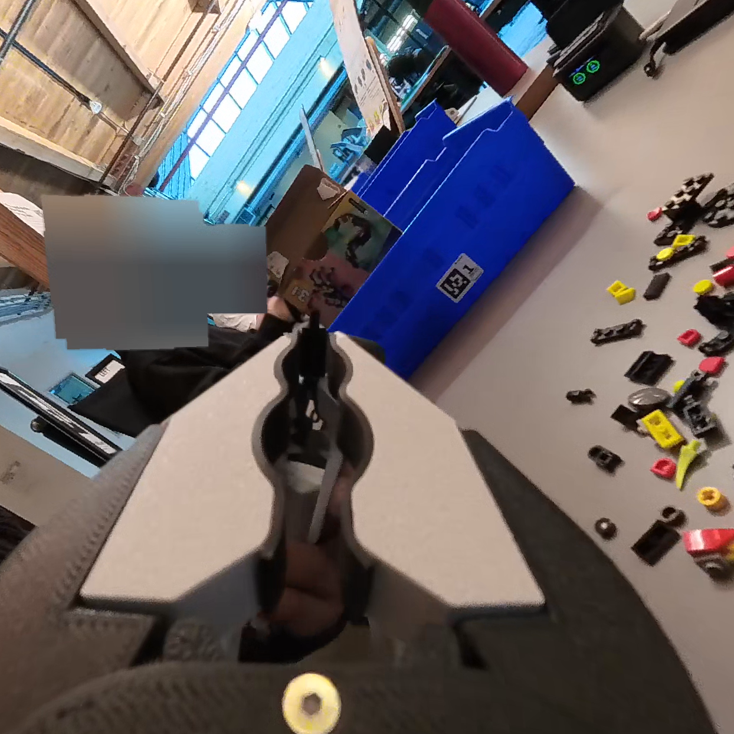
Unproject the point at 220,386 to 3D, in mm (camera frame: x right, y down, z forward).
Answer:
(-34, 5, 103)

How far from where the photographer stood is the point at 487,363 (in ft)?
1.294

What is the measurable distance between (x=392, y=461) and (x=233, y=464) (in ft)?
0.094

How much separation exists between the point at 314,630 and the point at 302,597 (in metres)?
0.017

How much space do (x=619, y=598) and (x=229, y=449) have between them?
6.4 centimetres

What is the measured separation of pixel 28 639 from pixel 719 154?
16.27 inches

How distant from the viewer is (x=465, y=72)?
12.662 ft

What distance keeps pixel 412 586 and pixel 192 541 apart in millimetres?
33

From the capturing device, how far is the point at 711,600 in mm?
171

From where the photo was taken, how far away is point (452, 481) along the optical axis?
0.084m

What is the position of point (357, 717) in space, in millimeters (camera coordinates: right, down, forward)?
(-1, 37, 49)

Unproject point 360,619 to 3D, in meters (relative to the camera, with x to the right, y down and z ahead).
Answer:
(-0.006, 0.156, 0.288)

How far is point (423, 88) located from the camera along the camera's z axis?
390.4cm

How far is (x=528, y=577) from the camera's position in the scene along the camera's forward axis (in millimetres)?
69

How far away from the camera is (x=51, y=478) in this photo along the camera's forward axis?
3.377 m

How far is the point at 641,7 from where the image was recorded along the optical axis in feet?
2.143

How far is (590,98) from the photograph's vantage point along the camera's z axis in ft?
1.964
